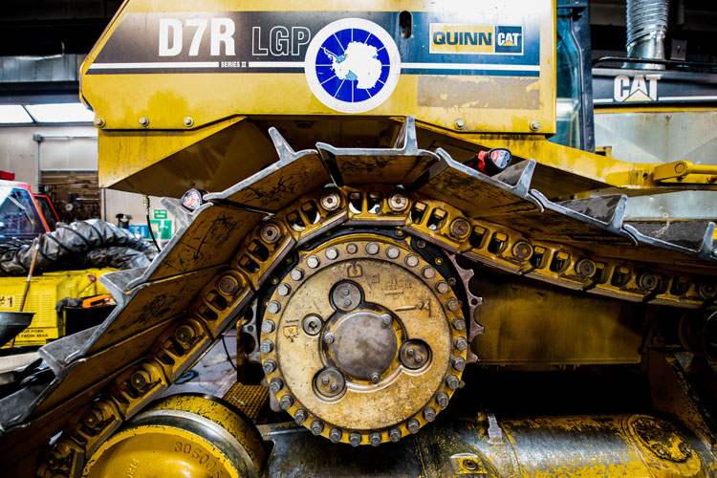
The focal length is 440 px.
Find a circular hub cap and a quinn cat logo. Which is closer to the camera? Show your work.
Circular hub cap: pixel (364, 337), depth ≈ 131.8 cm
Quinn cat logo: pixel (475, 39), depth ≈ 161.8 cm
Compare the depths: 131.8 < 161.8
Closer to the camera: circular hub cap
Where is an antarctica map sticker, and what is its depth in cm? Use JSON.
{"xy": [352, 65], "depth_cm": 159.5}
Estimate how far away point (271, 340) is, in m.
1.325
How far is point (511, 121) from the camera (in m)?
1.618
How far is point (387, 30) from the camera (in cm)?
160.1
